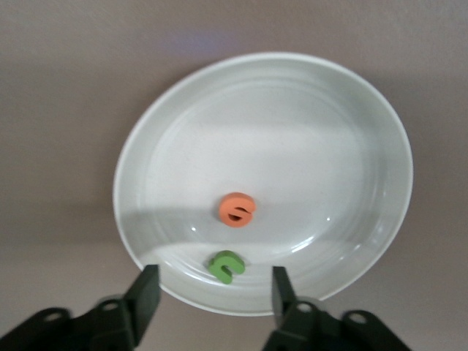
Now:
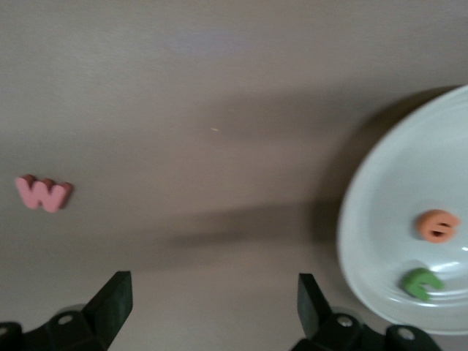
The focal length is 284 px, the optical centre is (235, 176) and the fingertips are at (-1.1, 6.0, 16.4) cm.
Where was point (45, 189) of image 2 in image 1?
out of view
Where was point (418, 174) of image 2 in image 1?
[215, 152]
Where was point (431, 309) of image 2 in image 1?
[232, 291]
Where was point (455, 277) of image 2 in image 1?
[257, 262]
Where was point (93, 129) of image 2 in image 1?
out of view
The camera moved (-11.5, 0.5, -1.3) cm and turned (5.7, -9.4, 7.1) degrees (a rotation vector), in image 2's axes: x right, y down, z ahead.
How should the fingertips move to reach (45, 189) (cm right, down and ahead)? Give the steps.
In image 1: out of view, so can't triangulate
Estimated depth ≈ 20.9 cm
Right of the camera ≈ -14.2 cm
Down from the camera ≈ 1.0 cm
From the fingertips = (right, down, depth) - fingertips = (-14.2, 1.0, 20.9) - (-1.1, 6.0, 16.4) = (-13.1, -5.0, 4.5) cm
Would closing now pinch that exact spot? no
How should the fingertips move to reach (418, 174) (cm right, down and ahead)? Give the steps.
In image 1: (215, 152)
Lens distortion: small
With the camera's turn undone = (215, 152) rotated by (-5.7, 9.4, -7.1) degrees = (261, 180)
Disparity in x = 261 - 418 = -157 px
Pixels from centre = 261 - 235 = 26 px
Depth = (focal length × move right - pixels from centre × move ahead) / disparity = (284 × (-11.5) - 26 × (-1.3)) / (-157) = (-3266 - (-33.8)) / (-157) = -3232.2 / (-157) = 20.6 cm
Right of the camera = (x - centre x) × depth / focal length = (418 - 235) × 20.6 / 284 = 13.3 cm
Down from the camera = (y - centre y) × depth / focal length = (174 - 176) × 20.6 / 284 = -0.1 cm
From the fingertips = (right, down, depth) - fingertips = (13.3, -0.1, 20.6) - (-1.1, 6.0, 16.4) = (14.4, -6.1, 4.2) cm
Would closing now pinch that exact spot? no
